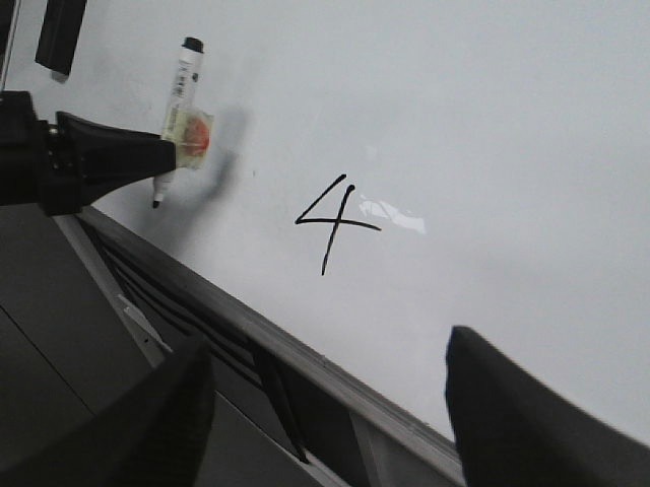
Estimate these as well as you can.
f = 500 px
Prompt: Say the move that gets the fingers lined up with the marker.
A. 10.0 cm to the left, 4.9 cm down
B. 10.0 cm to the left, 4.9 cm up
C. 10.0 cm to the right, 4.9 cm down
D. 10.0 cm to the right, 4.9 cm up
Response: B. 10.0 cm to the left, 4.9 cm up

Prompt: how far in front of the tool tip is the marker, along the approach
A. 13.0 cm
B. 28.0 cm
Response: B. 28.0 cm

